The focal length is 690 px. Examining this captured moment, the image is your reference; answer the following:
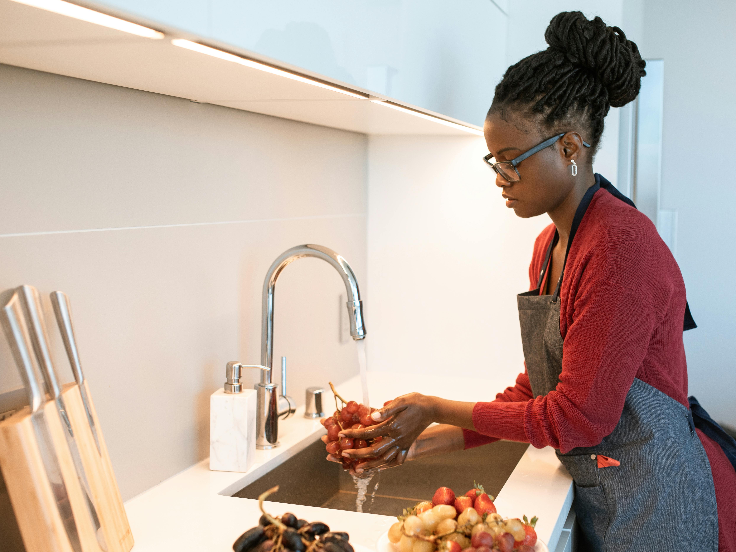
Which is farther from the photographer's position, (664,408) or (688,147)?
(688,147)

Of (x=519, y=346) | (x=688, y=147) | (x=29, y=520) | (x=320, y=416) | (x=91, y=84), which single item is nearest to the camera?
(x=29, y=520)

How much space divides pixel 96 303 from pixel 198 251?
27 centimetres

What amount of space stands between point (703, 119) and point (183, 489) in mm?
3383

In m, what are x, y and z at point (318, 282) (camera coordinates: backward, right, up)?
(-1.78, -0.13, -0.02)

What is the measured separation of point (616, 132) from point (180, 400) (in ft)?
3.98

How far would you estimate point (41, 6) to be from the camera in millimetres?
571

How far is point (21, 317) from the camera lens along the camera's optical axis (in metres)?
0.81

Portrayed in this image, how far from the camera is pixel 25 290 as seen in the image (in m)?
0.82

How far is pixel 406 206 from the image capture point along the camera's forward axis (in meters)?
1.99

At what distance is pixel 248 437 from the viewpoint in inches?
48.7

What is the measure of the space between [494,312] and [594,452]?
29.6 inches

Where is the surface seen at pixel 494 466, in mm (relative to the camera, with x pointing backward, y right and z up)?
(-1624, 295, -445)

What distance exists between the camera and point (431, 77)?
4.33ft

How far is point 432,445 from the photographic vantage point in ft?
4.38

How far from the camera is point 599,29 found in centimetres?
119

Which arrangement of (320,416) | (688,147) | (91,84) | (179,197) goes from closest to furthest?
(91,84) < (179,197) < (320,416) < (688,147)

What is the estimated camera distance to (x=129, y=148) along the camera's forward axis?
1.10 metres

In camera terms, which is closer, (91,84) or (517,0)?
(91,84)

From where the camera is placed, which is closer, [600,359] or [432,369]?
[600,359]

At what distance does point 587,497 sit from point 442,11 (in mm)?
942

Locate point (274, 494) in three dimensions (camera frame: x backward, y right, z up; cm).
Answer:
(-132, -18, -41)

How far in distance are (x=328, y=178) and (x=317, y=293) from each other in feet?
0.98
